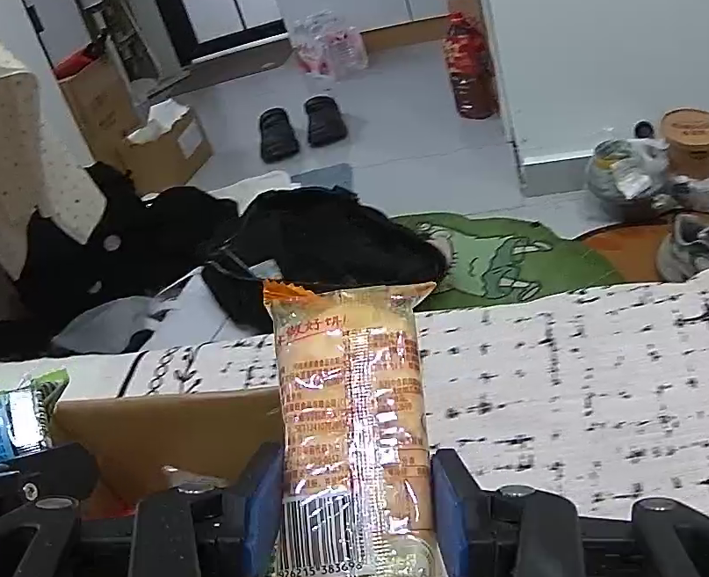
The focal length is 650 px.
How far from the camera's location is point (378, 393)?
14.3 centimetres

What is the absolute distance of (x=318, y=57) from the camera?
7.425ft

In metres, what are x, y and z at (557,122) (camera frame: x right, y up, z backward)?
(0.432, 0.355, -1.328)

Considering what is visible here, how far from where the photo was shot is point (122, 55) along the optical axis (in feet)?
9.435

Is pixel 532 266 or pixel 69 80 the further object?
pixel 69 80

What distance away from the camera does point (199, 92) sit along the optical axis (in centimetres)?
266.3

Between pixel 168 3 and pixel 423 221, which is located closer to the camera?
pixel 423 221

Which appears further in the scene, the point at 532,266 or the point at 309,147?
the point at 309,147

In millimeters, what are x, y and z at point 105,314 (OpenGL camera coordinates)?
(-509, -51, -1282)

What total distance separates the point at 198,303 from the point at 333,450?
3.284 feet

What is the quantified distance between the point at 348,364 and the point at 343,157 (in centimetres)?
165.0

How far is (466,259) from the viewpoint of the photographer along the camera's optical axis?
124.8 cm

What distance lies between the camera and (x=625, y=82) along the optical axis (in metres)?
1.234

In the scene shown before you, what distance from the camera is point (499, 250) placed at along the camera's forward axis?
4.058ft

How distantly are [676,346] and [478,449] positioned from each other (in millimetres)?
129

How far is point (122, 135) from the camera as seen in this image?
1863 millimetres

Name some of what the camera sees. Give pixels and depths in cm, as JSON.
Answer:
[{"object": "box", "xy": [165, 431], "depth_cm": 30.9}]

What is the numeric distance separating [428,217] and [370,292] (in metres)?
1.260
